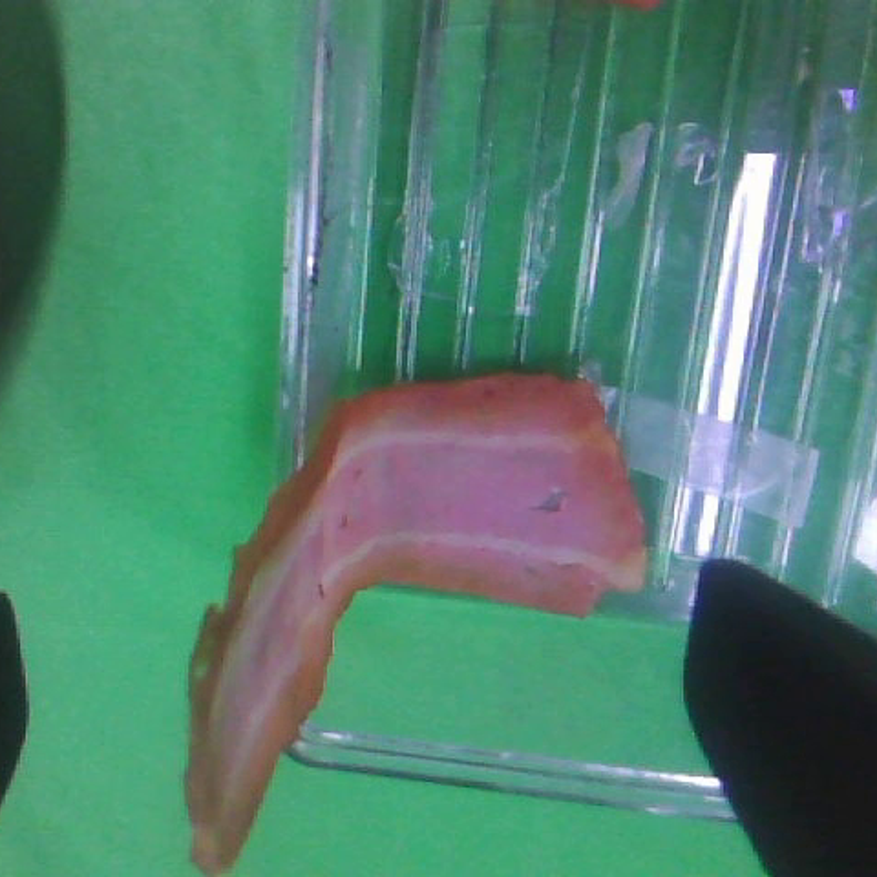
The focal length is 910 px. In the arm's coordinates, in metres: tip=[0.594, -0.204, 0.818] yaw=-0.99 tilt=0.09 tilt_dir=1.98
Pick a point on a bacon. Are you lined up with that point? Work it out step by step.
Bacon: at (464, 512)
Where the gripper would land: (358, 479)
Gap right in the image ≈ 0.021 m
Gap up in the image ≈ -0.011 m
Image right, in the arm's axes = (cos(yaw), sin(yaw)) = (cos(-0.99), sin(-0.99)) = (0.549, -0.836)
Image up, in the arm's axes = (-sin(yaw), cos(yaw)) = (0.836, 0.549)
Move = gap right · image right + gap up · image up = 0.021 · (0.549, -0.836) + (-0.011) · (0.836, 0.549) = (0.002, -0.024) m
New position = tip + move = (0.594, -0.204) + (0.002, -0.024) = (0.596, -0.228) m
Length of the move = √(0.002² + (-0.024)²) = 0.024 m
Lined up (within 0.02 m)? 0.024 ≥ 0.02, so no
